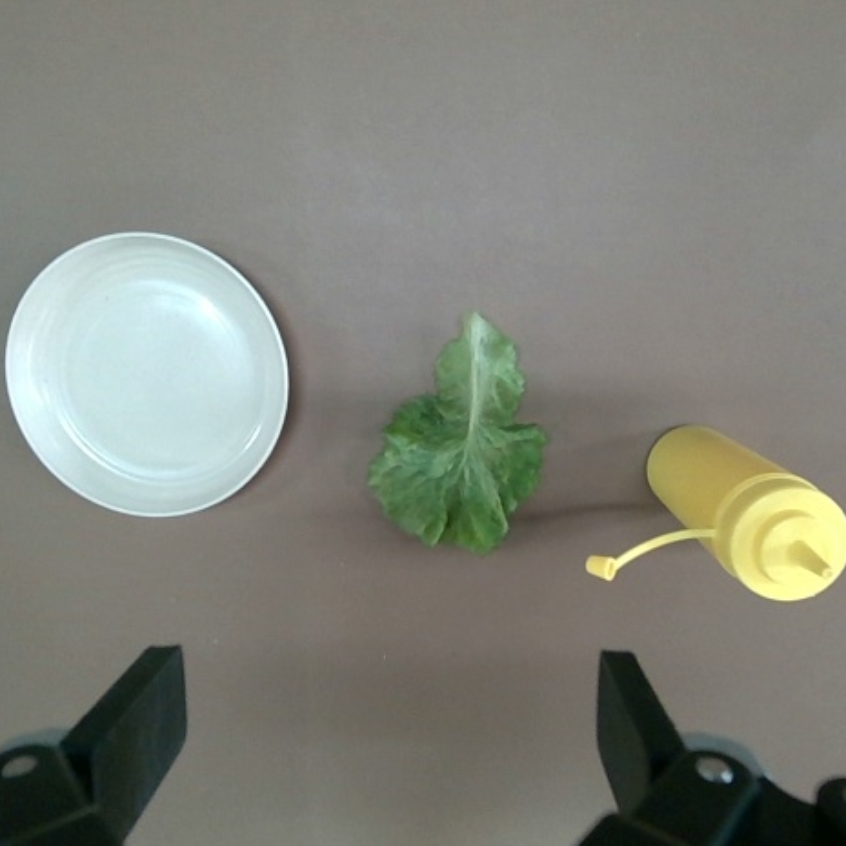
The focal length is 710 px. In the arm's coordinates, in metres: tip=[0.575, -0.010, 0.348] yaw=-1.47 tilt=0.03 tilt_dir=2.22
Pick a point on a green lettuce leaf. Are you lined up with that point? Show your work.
Green lettuce leaf: at (459, 464)
Where the gripper would land: (436, 434)
Error right in the image ≈ 0.016 m
Error up in the image ≈ -0.022 m
Image right, in the arm's axes = (cos(yaw), sin(yaw)) = (cos(-1.47), sin(-1.47)) = (0.101, -0.995)
Image up, in the arm's axes = (-sin(yaw), cos(yaw)) = (0.995, 0.101)
Move = error right × image right + error up × image up = 0.016 × (0.101, -0.995) + (-0.022) × (0.995, 0.101) = (-0.020, -0.018) m
Target = tip + move = (0.575, -0.010) + (-0.020, -0.018) = (0.555, -0.028) m
Length of the move = √((-0.020)² + (-0.018)²) = 0.027 m
Lined up (within 0.02 m)? 0.027 ≥ 0.02, so no
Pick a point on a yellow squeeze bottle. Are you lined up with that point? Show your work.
Yellow squeeze bottle: at (770, 526)
Where the gripper would land: (436, 434)
Error right in the image ≈ 0.170 m
Error up in the image ≈ -0.022 m
Image right, in the arm's axes = (cos(yaw), sin(yaw)) = (cos(-1.47), sin(-1.47)) = (0.101, -0.995)
Image up, in the arm's axes = (-sin(yaw), cos(yaw)) = (0.995, 0.101)
Move = error right × image right + error up × image up = 0.170 × (0.101, -0.995) + (-0.022) × (0.995, 0.101) = (-0.005, -0.171) m
Target = tip + move = (0.575, -0.010) + (-0.005, -0.171) = (0.570, -0.181) m
Length of the move = √((-0.005)² + (-0.171)²) = 0.171 m
Lined up (within 0.02 m)? 0.171 ≥ 0.02, so no
